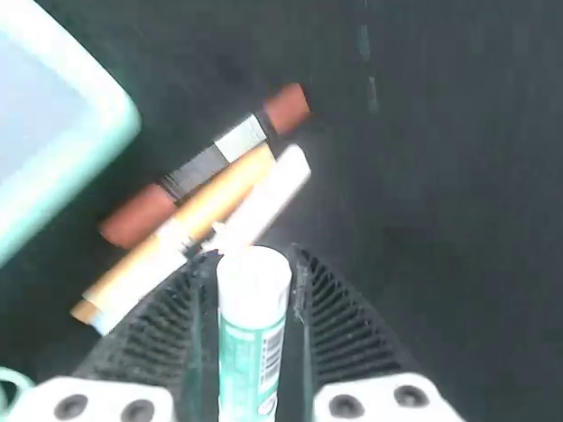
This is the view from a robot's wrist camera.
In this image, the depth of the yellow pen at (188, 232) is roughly 24.0 cm.
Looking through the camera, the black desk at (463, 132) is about 27.2 cm away.
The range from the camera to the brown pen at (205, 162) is 24.3 cm.
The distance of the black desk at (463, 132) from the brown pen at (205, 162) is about 16.9 cm.
